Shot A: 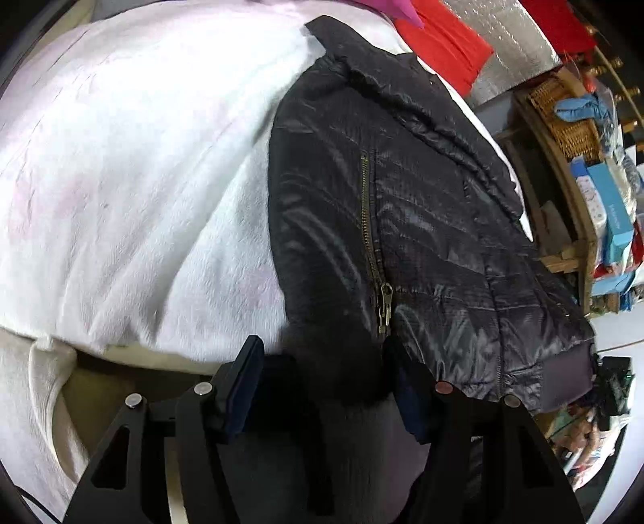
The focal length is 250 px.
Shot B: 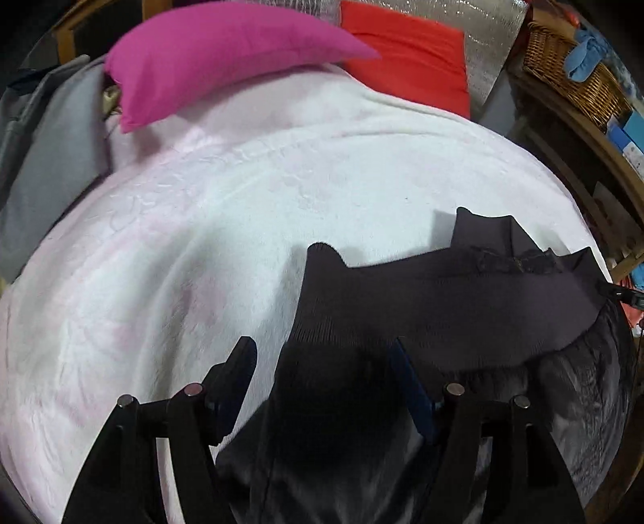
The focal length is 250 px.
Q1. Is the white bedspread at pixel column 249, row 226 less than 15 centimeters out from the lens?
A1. no

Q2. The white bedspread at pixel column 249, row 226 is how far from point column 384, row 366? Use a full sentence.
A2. The actual distance between point column 384, row 366 and the white bedspread at pixel column 249, row 226 is close to 15.2 centimeters.

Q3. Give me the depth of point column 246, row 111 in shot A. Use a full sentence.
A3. Measured from the camera, point column 246, row 111 in shot A is 16.2 centimeters away.

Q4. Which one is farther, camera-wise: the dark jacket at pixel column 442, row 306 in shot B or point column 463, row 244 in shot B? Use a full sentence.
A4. Of the dark jacket at pixel column 442, row 306 in shot B and point column 463, row 244 in shot B, the one sitting further away is point column 463, row 244 in shot B.

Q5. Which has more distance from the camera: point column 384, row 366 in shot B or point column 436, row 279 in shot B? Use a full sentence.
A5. Of the pair point column 436, row 279 in shot B and point column 384, row 366 in shot B, the one farther out is point column 436, row 279 in shot B.

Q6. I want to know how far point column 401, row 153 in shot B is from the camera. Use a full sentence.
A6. The distance from the camera to point column 401, row 153 in shot B comes out to 28.8 centimeters.

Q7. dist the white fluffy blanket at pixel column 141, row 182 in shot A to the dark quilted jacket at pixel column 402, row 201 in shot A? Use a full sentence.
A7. The dark quilted jacket at pixel column 402, row 201 in shot A lies at a distance from the white fluffy blanket at pixel column 141, row 182 in shot A of about 20.6 centimeters.

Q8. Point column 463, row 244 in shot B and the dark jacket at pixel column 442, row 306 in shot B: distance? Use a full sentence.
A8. From point column 463, row 244 in shot B to the dark jacket at pixel column 442, row 306 in shot B it is 7.8 centimeters.

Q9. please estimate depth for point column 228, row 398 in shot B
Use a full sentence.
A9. Relative to the camera, point column 228, row 398 in shot B sits at a depth of 7.6 centimeters.

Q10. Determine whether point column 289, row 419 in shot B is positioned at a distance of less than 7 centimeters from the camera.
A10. no

